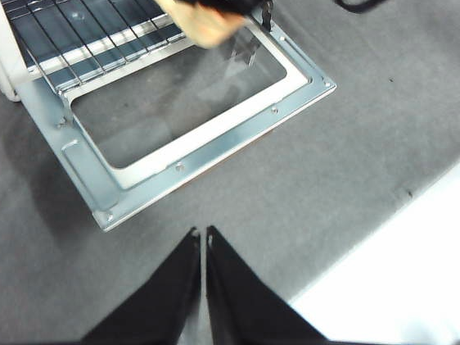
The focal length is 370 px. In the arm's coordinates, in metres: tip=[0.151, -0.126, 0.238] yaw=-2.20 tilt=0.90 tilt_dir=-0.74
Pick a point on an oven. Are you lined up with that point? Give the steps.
Oven: pixel (138, 109)
Spot straight below the gripper: (170, 309)
Gap right in the image ≈ -0.044 m
Gap up in the image ≈ 0.199 m
Image right, in the arm's axes = (cos(yaw), sin(yaw)) = (cos(-2.20), sin(-2.20)) = (-0.589, -0.808)
Image up, in the arm's axes = (-sin(yaw), cos(yaw)) = (0.808, -0.589)
Move = gap right × image right + gap up × image up = -0.044 × (-0.589, -0.808) + 0.199 × (0.808, -0.589) = (0.187, -0.082) m
Target = tip + move = (0.151, -0.126) + (0.187, -0.082) = (0.338, -0.208) m
Distance to move = √(0.187² + (-0.082)²) = 0.204 m
Lined up (within 0.02 m)? 0.204 ≥ 0.02, so no
